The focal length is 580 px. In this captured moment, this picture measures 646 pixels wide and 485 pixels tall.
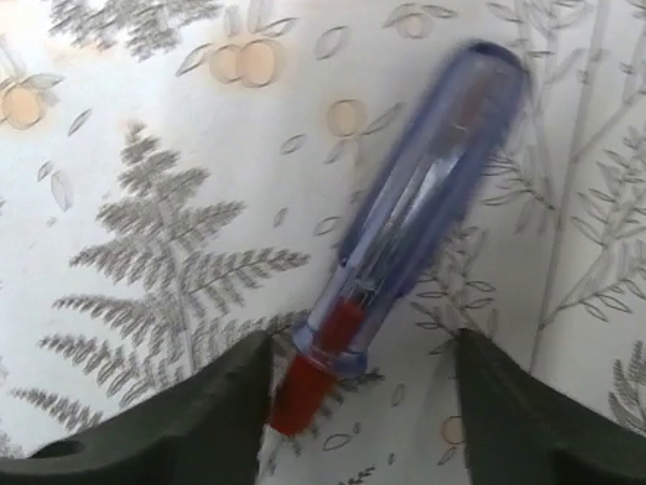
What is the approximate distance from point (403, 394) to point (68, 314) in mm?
93

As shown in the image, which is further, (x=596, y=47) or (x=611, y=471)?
(x=596, y=47)

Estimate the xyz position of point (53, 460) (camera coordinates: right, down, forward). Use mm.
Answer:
(-32, 26, 69)

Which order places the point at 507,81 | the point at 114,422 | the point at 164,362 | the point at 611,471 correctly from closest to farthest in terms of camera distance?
the point at 611,471 → the point at 114,422 → the point at 507,81 → the point at 164,362

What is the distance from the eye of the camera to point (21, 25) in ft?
0.479

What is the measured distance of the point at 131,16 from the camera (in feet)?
0.468

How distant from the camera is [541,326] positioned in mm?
145

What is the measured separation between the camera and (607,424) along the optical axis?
8.2cm

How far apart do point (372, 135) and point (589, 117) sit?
52mm

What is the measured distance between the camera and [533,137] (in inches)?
5.39

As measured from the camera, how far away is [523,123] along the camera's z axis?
13.7 centimetres

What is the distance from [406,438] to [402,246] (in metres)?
0.056

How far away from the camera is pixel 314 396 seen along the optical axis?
151mm

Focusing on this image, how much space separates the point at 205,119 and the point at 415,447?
4.05 inches

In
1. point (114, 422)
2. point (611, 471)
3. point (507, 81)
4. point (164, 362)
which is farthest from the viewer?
point (164, 362)

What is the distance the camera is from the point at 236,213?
5.86 inches

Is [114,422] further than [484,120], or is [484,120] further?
[484,120]

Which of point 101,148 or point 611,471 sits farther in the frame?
point 101,148

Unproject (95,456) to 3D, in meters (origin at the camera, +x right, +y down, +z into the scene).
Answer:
(-0.028, 0.026, 0.072)

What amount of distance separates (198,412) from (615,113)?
11.5cm

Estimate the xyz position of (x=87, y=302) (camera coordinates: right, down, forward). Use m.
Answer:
(-0.063, 0.016, 0.158)

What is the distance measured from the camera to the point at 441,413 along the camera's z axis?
0.502 feet

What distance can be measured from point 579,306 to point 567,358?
1.4cm
